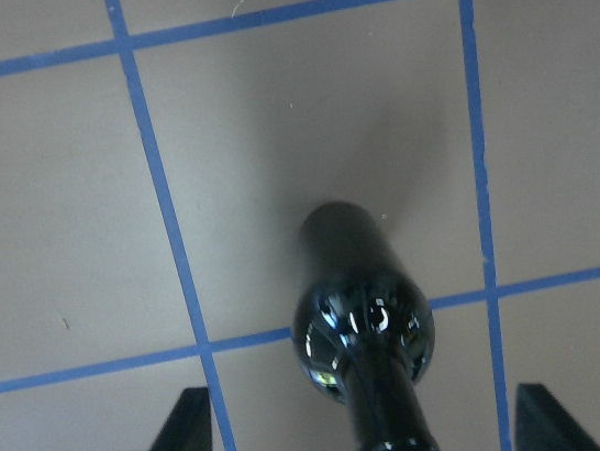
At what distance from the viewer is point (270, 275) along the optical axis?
0.406 m

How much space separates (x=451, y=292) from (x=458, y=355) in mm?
60

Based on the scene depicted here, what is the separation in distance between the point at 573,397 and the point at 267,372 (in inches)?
10.61

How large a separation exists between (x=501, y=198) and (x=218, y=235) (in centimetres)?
22.2

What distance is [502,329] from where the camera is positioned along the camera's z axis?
42.1 cm

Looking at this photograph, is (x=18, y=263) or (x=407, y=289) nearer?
(x=407, y=289)

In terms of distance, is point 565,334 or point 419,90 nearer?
point 419,90

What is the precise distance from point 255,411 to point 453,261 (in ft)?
0.692

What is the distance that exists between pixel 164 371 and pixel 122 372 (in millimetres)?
34

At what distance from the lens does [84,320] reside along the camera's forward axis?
416 millimetres

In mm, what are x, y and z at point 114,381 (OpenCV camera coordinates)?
(-153, 129, 432)

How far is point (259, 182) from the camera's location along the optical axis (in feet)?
1.262

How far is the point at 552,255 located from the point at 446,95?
15.8 cm

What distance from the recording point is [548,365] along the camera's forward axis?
0.432 meters

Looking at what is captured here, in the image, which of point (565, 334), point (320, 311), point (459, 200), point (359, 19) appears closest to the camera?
point (320, 311)

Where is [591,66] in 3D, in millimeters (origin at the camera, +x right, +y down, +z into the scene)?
(214, -117, 361)

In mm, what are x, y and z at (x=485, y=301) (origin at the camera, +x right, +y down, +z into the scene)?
(152, 63, 414)

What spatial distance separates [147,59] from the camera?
35.9 centimetres

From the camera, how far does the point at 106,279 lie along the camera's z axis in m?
0.406

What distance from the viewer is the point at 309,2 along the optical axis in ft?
1.141

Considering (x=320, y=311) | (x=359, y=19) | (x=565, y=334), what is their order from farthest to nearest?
1. (x=565, y=334)
2. (x=359, y=19)
3. (x=320, y=311)

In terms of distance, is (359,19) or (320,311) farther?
(359,19)

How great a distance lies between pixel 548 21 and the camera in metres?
0.352
